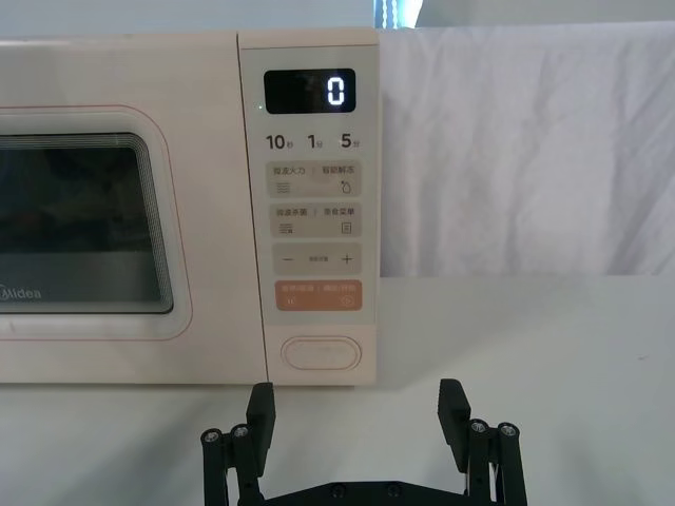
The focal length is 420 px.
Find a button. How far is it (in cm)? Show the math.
Pixel: (303, 352)
Edges: (282, 353), (360, 353)
Size in the image = 360 - 282 = 78 px
Actual size ≈ 5.6 cm
Distance = focal length * actual size / size in the image = 420 * 5.6 / 78 = 30.2 cm
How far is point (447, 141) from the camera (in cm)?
54.8
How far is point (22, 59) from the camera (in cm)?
23.3
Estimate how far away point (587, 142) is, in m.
0.54
